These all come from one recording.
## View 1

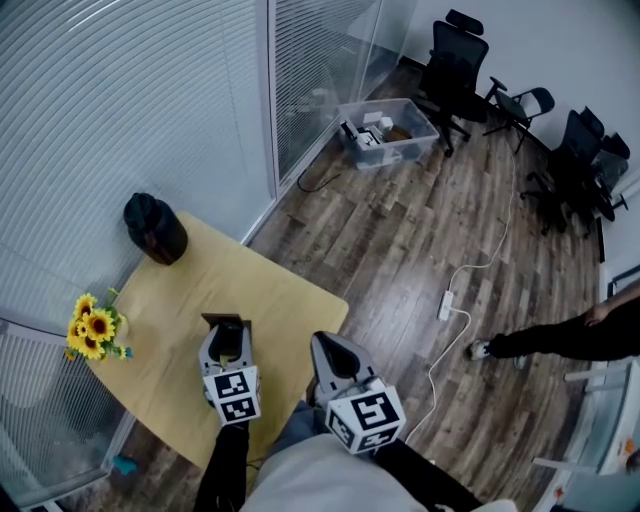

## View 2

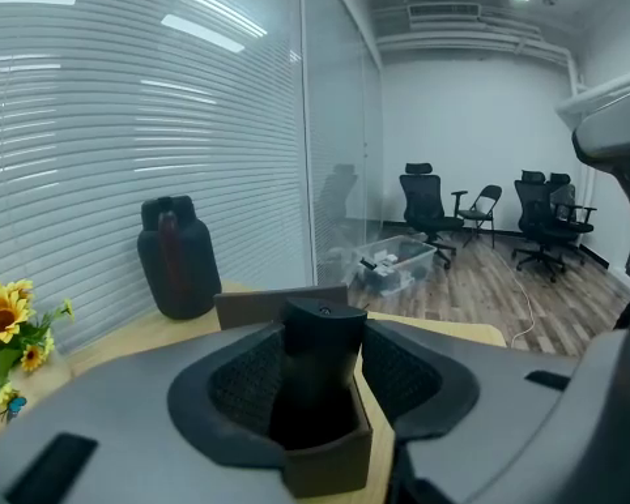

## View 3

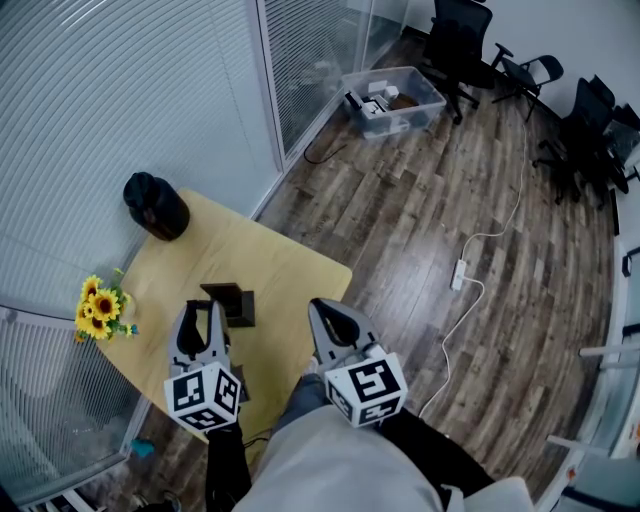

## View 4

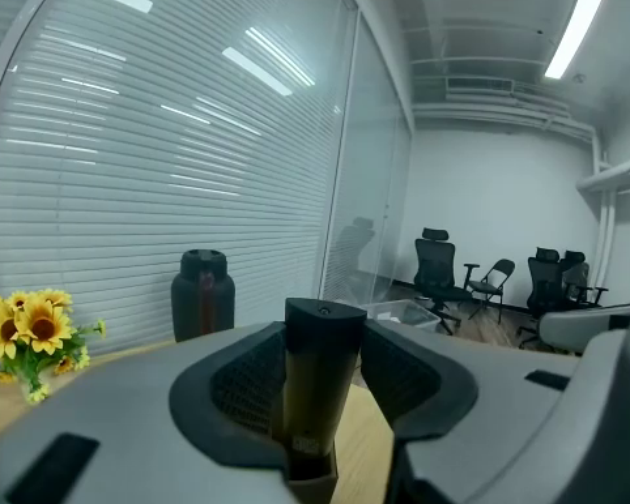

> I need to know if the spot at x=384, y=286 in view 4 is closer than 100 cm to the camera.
no
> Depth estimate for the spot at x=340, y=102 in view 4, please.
approximately 78.6 cm
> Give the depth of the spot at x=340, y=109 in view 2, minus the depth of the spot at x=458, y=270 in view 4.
-146.5 cm
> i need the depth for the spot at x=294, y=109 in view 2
approximately 69.0 cm
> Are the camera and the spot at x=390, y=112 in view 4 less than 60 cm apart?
no
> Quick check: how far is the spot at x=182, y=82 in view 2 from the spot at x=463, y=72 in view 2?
approximately 345.7 cm
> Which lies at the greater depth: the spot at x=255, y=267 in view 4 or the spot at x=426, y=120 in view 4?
the spot at x=426, y=120 in view 4
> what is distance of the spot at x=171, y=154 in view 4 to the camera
approximately 34.2 cm
